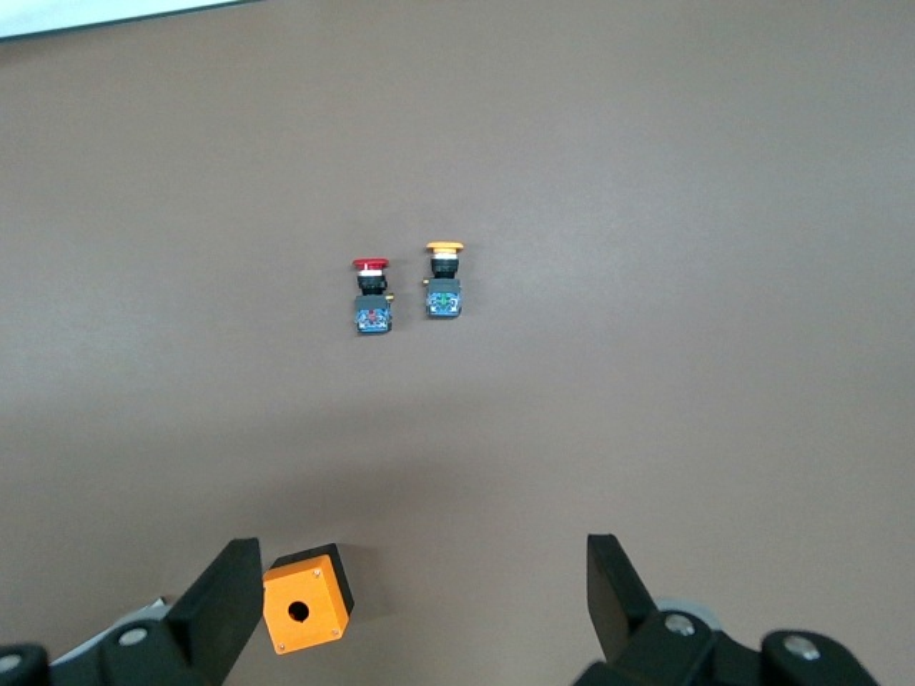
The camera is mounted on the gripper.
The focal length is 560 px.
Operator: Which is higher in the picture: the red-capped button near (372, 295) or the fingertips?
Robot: the red-capped button near (372, 295)
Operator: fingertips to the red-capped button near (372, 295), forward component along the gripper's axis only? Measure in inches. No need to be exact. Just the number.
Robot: 17
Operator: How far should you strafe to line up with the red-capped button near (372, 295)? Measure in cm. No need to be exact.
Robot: left by 8
